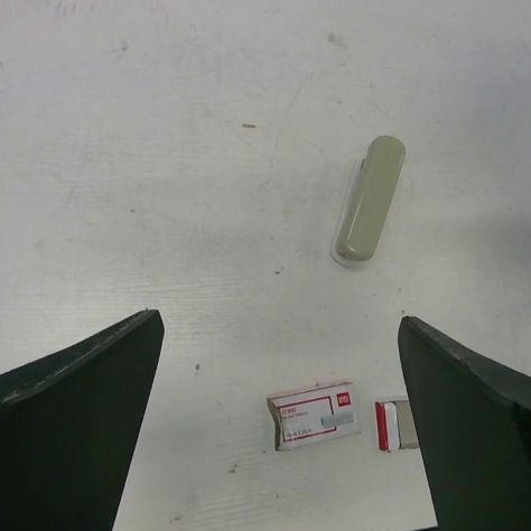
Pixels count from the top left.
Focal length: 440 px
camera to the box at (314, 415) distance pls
336 mm from the camera.
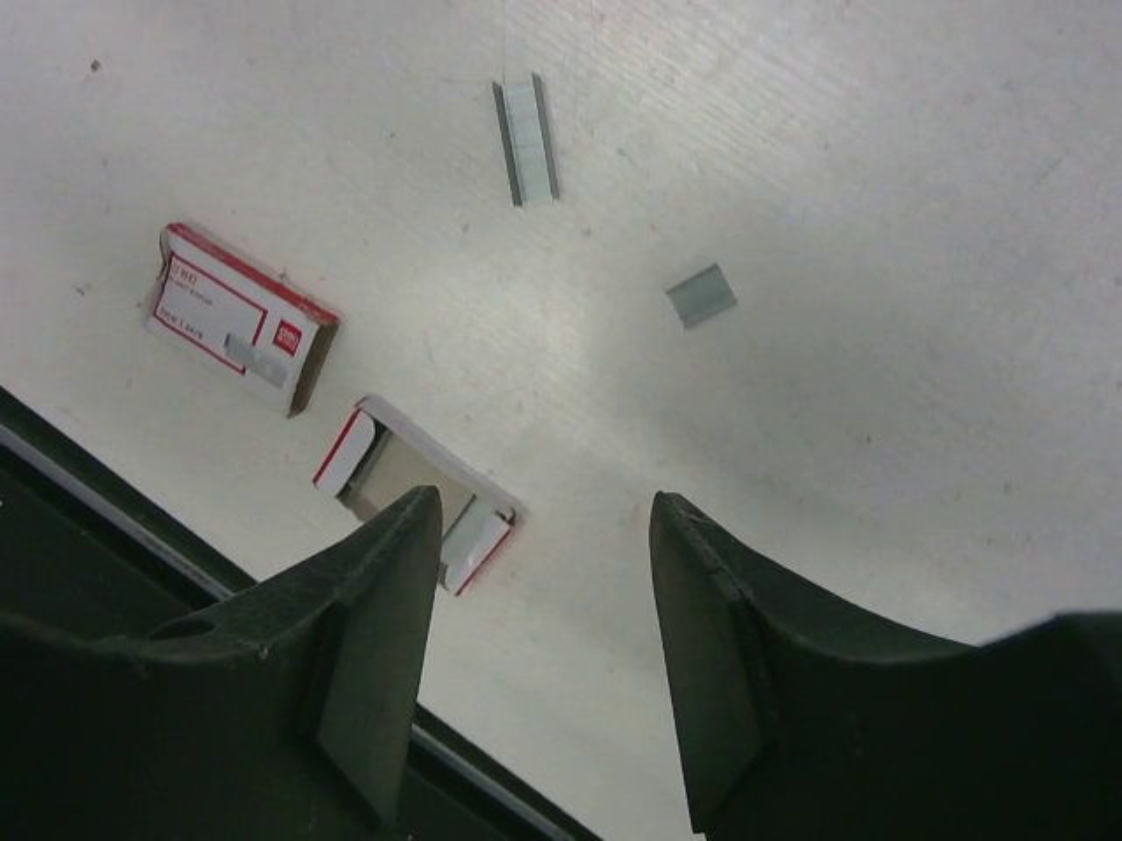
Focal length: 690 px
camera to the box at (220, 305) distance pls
237 mm from the camera.
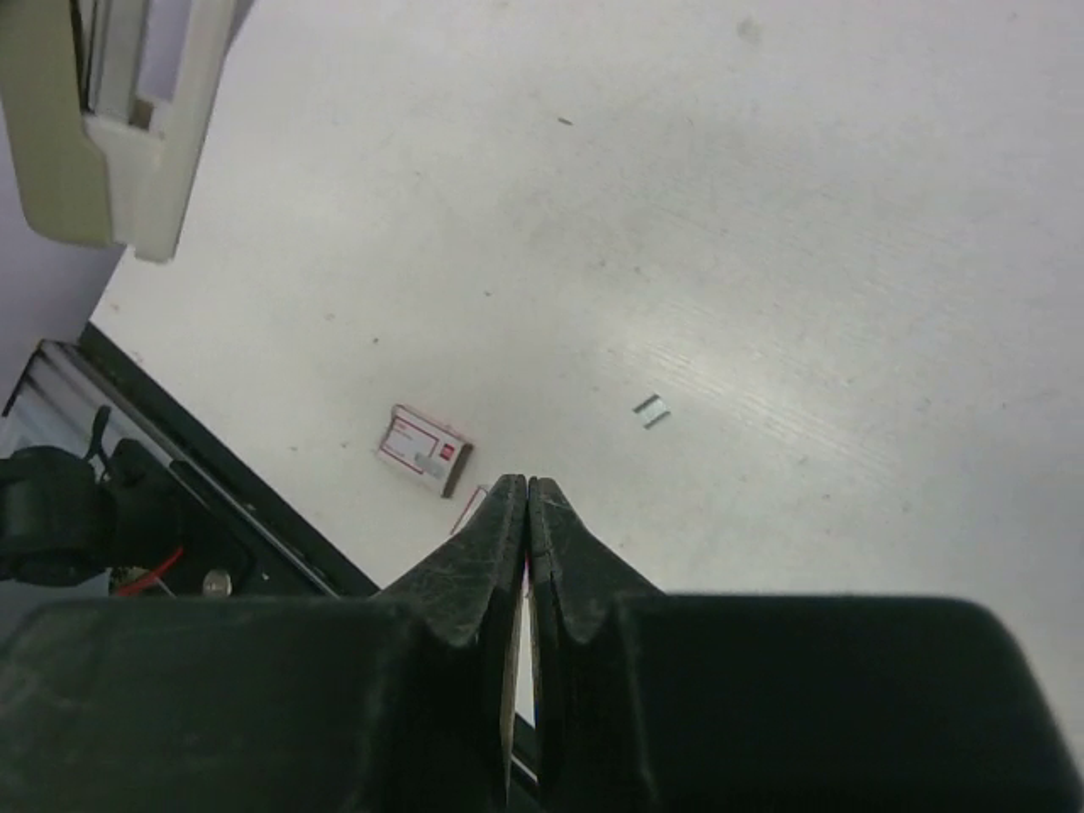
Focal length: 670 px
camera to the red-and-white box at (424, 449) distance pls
450 mm from the camera.
